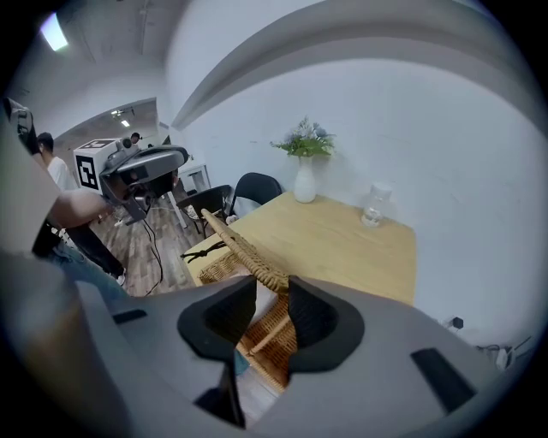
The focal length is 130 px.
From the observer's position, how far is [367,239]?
361 millimetres

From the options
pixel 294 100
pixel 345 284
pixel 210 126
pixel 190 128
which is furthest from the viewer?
pixel 190 128

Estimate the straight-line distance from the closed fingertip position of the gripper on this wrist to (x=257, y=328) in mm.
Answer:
189

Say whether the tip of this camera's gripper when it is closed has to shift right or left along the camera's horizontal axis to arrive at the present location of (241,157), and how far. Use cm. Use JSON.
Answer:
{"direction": "left", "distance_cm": 24.1}

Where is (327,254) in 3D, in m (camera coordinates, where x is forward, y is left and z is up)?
(0.339, -0.150, -0.107)

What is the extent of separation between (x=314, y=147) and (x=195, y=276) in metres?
0.54

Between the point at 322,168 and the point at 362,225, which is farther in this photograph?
the point at 322,168

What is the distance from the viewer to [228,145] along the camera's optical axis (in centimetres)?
95.8

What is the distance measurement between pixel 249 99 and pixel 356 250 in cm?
91.9

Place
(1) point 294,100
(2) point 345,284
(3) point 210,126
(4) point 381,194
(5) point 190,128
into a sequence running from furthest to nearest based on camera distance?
(5) point 190,128
(3) point 210,126
(1) point 294,100
(4) point 381,194
(2) point 345,284

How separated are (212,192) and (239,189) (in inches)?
10.24

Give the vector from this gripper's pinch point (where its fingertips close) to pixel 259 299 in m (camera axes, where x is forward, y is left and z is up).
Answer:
(0.113, 0.020, -0.105)

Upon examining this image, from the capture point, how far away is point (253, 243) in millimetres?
402

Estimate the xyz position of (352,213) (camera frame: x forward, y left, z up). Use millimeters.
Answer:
(471, -313, 11)

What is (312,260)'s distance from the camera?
1.086 ft

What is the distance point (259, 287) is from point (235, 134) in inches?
38.72

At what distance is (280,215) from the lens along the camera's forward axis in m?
0.51

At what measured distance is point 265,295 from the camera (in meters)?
0.23

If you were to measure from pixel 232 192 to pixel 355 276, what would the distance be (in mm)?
1235

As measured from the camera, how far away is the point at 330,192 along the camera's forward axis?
563mm

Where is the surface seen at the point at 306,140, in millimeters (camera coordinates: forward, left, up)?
(379, -107, 246)

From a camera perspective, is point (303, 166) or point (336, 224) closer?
point (336, 224)

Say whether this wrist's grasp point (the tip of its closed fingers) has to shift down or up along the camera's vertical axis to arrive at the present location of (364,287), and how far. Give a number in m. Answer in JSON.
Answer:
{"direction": "down", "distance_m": 0.115}

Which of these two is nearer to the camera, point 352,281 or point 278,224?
point 352,281

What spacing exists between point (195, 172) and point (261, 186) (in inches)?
47.71

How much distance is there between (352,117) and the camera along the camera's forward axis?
1.161 feet

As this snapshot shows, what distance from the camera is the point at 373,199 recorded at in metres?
0.36
